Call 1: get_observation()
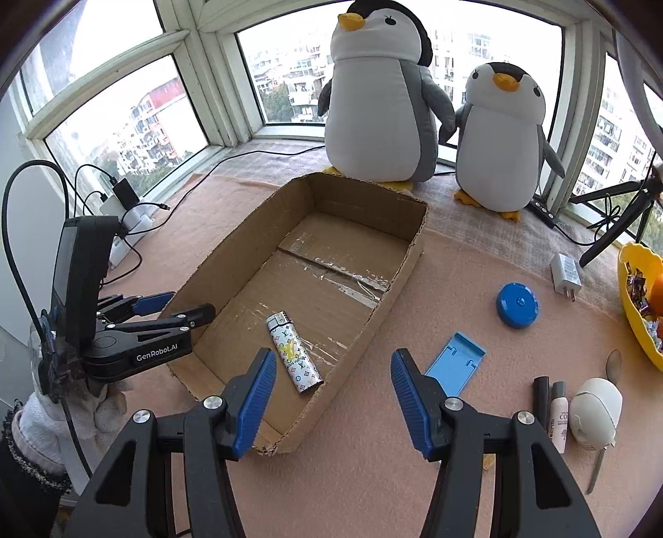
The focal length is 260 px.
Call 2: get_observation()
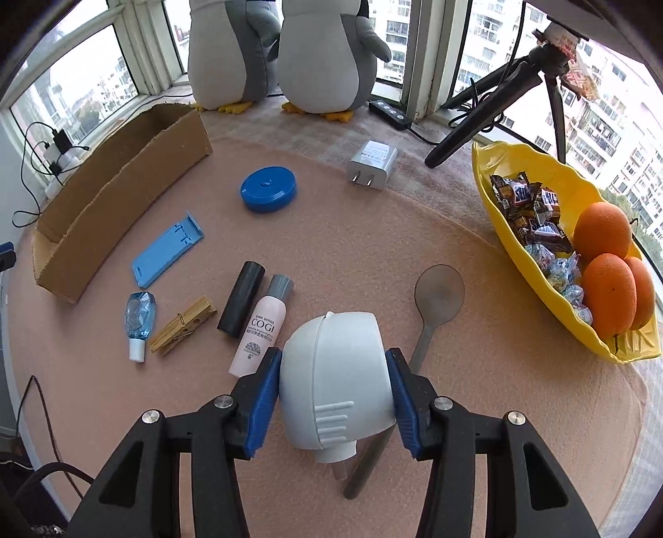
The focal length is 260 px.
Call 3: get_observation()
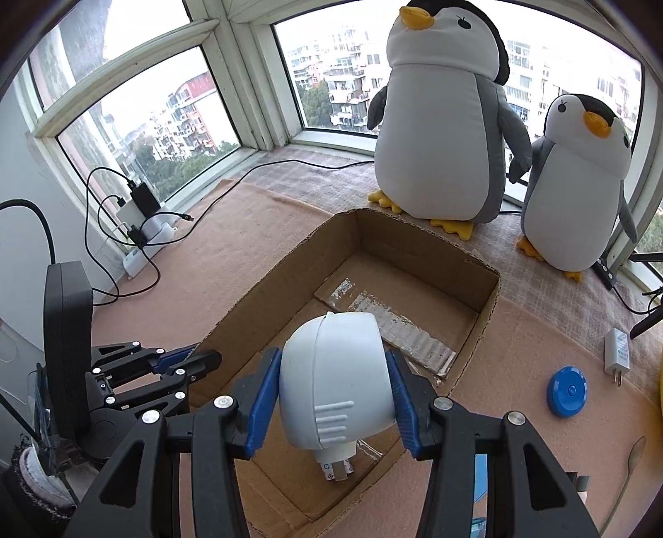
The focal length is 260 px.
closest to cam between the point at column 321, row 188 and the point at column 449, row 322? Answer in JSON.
{"answer": "point at column 449, row 322"}
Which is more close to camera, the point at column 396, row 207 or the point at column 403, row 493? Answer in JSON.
{"answer": "point at column 403, row 493"}
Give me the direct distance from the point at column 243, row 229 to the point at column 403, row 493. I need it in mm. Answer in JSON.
{"answer_mm": 388}
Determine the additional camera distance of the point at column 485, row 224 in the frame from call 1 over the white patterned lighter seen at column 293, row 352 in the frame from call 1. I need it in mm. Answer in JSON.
{"answer_mm": 74}
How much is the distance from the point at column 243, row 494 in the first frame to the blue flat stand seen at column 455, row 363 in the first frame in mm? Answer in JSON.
{"answer_mm": 226}
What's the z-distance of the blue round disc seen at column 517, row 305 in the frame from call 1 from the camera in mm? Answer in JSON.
{"answer_mm": 208}
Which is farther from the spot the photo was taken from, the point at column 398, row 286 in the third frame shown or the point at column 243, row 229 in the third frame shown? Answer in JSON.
{"answer": "point at column 243, row 229 in the third frame shown"}
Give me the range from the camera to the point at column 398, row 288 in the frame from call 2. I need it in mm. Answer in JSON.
{"answer_mm": 174}
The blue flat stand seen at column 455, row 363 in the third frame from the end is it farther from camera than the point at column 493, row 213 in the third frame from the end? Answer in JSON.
{"answer": false}
